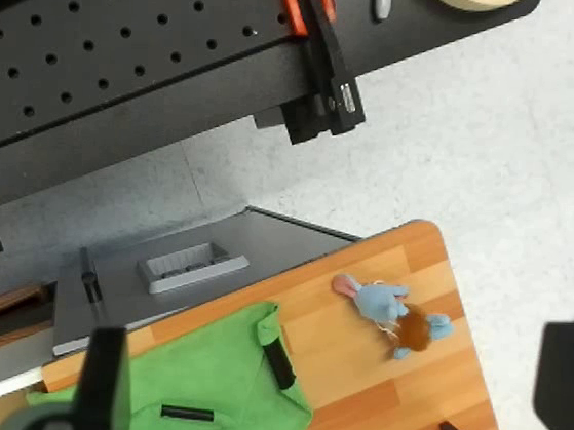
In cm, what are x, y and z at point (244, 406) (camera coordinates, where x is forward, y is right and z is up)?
(67.2, -3.8, -17.4)

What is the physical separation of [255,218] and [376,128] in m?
0.292

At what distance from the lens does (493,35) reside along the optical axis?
4.425 ft

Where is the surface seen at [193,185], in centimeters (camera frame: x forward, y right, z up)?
(124.2, -15.6, 4.9)

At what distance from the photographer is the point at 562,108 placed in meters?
1.394

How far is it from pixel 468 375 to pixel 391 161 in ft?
2.079

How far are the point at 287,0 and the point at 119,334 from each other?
0.418m

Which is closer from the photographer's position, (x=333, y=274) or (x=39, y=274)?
(x=333, y=274)

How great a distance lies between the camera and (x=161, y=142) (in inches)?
21.15

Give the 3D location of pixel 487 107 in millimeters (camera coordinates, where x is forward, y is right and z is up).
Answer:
(1358, 341, 183)

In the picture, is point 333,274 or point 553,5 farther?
point 553,5

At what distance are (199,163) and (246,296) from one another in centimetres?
58.0

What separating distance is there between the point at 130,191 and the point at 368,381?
635 millimetres

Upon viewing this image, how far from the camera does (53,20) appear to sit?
1.635 feet

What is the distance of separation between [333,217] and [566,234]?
1.439 feet

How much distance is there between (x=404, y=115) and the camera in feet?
4.335

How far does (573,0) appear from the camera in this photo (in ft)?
4.519

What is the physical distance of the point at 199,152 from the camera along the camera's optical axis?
1.240 meters

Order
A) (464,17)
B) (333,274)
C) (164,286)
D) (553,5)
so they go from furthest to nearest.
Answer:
(553,5) > (164,286) > (333,274) > (464,17)

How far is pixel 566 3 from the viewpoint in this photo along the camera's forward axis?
4.510 ft

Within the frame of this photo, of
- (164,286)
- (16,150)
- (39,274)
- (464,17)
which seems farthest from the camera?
(39,274)

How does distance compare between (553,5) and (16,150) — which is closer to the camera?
(16,150)

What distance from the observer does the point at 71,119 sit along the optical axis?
20.41 inches
